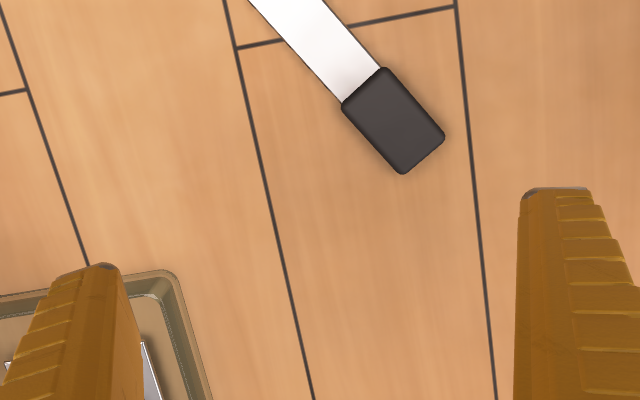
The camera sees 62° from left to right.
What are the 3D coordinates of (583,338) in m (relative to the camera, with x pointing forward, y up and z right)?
(0.086, -0.022, 0.042)

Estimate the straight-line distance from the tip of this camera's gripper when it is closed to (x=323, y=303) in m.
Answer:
0.18

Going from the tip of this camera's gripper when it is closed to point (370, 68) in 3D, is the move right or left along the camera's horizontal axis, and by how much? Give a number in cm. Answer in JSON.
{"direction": "right", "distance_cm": 2.7}

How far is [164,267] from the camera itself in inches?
13.10

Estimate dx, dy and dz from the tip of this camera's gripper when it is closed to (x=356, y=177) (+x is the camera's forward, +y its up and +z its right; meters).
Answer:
(0.145, 0.034, 0.021)

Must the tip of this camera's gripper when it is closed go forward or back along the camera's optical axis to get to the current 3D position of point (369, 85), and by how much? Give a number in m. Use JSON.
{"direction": "forward", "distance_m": 0.121}

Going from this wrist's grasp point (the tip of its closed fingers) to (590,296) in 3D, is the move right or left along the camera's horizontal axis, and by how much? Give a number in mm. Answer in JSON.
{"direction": "right", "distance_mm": 48}

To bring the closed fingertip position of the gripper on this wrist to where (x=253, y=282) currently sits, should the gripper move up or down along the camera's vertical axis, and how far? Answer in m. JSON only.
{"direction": "down", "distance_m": 0.031}

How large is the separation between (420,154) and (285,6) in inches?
4.24

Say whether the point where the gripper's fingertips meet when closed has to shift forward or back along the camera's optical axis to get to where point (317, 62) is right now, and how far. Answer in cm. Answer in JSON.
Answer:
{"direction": "forward", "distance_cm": 12.3}

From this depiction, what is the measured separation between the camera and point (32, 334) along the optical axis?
0.406 feet

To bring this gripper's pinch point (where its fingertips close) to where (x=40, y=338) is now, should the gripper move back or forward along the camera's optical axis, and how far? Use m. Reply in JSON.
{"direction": "back", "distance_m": 0.046}

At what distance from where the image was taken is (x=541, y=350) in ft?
0.28

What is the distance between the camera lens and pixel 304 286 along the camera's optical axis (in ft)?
1.10

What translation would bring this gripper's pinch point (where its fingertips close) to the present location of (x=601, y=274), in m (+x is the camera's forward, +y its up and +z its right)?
(-0.064, 0.007, 0.054)

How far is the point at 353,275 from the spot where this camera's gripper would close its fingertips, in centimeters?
16.8

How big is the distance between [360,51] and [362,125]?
3.9 cm

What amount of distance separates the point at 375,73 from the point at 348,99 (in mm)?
20

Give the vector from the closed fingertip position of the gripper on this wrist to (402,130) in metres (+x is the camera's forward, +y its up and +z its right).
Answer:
(0.127, 0.059, 0.045)

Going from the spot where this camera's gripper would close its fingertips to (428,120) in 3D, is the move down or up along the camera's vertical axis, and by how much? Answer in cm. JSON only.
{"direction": "up", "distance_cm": 6.4}
